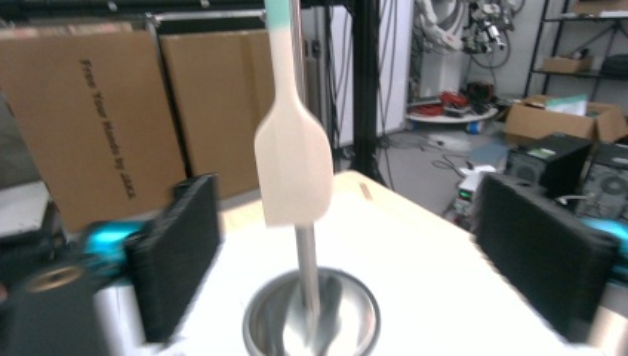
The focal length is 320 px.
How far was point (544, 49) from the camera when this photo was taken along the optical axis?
2.738 meters

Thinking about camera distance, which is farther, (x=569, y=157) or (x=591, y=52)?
(x=591, y=52)

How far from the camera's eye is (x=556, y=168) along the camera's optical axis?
4.536 ft

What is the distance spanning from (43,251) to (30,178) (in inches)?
95.53

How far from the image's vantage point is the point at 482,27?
2652 mm

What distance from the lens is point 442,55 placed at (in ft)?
8.921

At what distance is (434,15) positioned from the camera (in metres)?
2.462

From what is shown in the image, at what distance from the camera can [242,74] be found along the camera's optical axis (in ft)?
5.602

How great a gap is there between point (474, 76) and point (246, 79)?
2.557 m

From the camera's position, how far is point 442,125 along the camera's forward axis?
2923 mm

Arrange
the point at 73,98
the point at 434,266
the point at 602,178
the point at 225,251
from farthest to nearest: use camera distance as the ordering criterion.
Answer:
the point at 73,98, the point at 602,178, the point at 225,251, the point at 434,266

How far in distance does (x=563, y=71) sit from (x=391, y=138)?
1.403m

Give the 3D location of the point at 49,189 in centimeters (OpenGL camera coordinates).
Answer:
(-125.0, -5.5, -151.3)

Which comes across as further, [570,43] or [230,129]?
[570,43]

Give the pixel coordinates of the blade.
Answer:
(292, 162)

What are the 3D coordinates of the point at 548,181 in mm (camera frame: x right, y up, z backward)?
(1025, -18, -1392)

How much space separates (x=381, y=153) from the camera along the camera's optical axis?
245.3 cm

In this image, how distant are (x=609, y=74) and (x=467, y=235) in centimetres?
268.5
